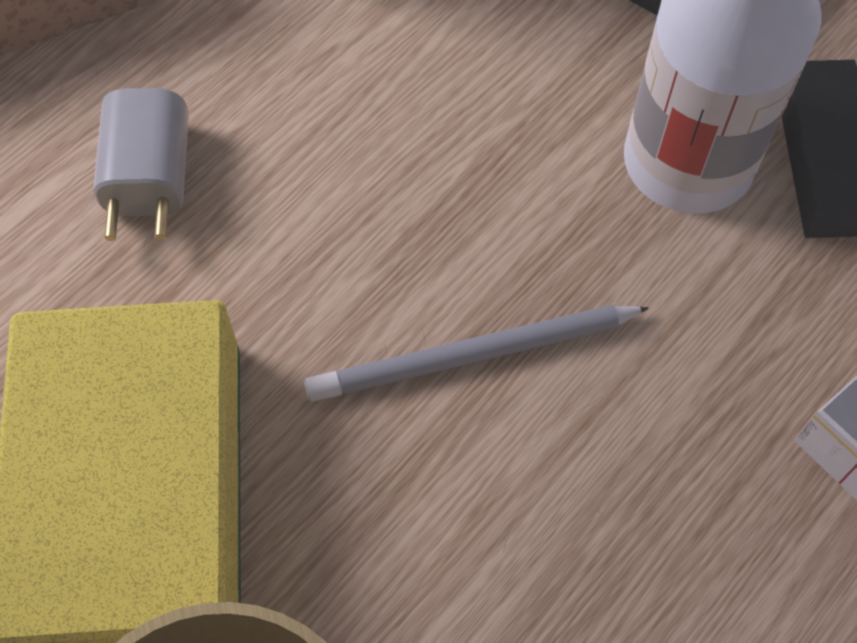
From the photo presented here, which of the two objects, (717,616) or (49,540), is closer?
(49,540)

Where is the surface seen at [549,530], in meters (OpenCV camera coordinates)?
(0.042, 0.073, 0.430)

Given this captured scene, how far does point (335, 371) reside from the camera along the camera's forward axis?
17.69 inches

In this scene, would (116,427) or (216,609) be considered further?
(116,427)

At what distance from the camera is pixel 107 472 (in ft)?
1.303

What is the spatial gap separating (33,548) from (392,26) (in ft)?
0.875

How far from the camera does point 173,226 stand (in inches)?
19.01

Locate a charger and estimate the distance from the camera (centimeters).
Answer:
(141, 156), 46.6 centimeters

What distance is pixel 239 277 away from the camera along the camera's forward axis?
473 mm

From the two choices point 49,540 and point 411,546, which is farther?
point 411,546

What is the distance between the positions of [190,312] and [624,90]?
8.23 inches

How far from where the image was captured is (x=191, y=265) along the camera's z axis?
18.71 inches

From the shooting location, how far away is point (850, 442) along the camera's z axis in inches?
16.25

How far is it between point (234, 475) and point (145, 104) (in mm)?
155

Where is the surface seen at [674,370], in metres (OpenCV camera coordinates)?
(0.092, 0.018, 0.457)

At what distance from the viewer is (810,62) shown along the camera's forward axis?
0.498 meters

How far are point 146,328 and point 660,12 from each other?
8.18 inches

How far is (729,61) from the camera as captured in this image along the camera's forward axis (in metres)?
0.403
